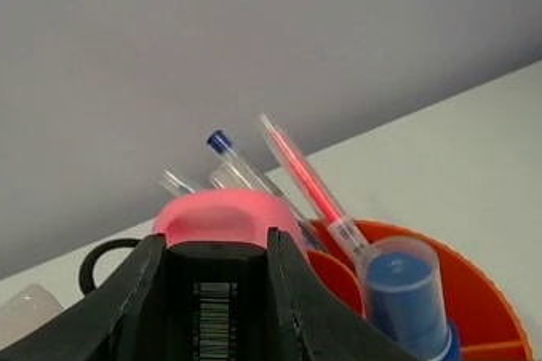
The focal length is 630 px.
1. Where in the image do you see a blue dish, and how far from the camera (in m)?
No blue dish in view
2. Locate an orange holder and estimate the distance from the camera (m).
x=478, y=309, 0.204 m
